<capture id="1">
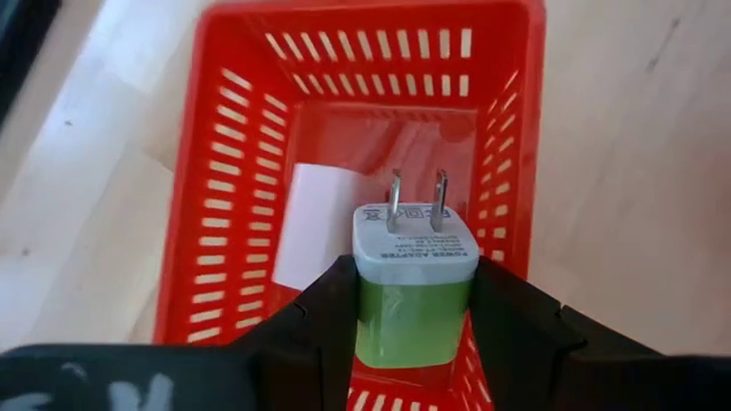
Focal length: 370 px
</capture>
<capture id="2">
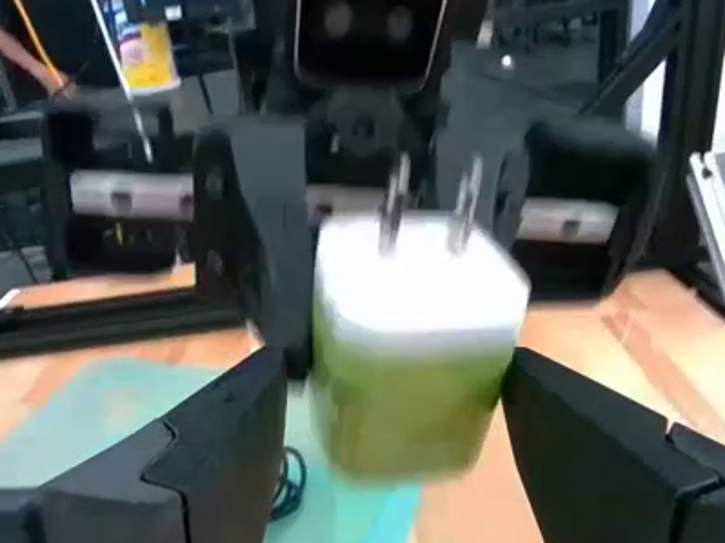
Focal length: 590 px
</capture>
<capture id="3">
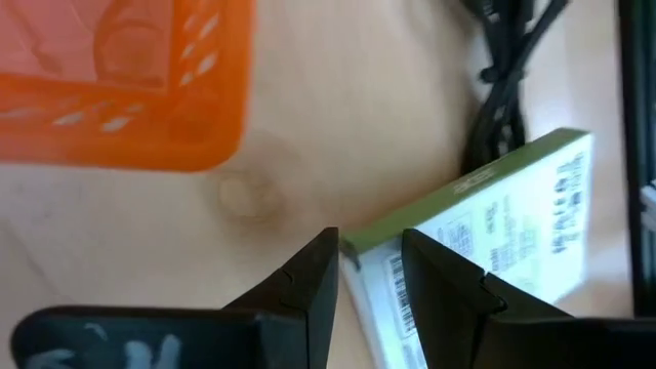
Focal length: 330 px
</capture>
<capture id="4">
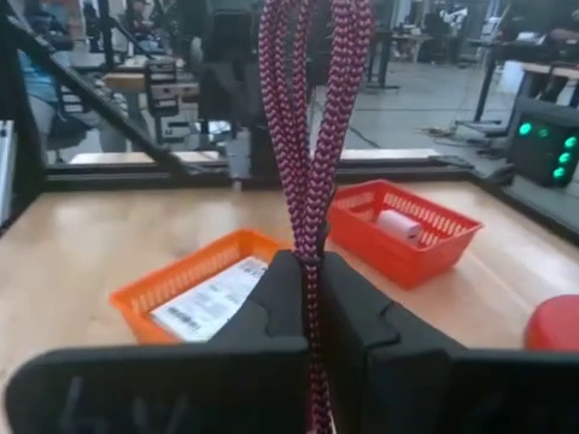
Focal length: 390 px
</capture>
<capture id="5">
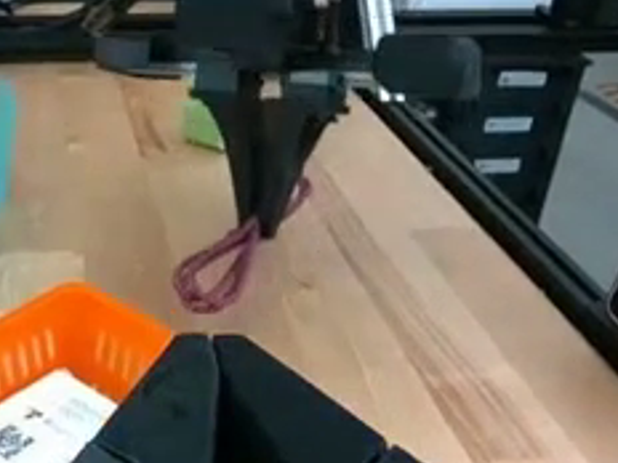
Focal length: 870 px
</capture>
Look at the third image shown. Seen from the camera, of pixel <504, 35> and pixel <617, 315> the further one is pixel <617, 315>.
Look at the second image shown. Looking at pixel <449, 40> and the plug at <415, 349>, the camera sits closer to the plug at <415, 349>.
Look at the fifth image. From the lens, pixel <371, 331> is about 43.5 centimetres away.
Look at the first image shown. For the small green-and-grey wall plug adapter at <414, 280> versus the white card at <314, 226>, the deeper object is the white card.
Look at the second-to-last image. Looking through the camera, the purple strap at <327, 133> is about 9.8 centimetres away.
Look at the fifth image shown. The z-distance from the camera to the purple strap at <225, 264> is 46.8 centimetres.
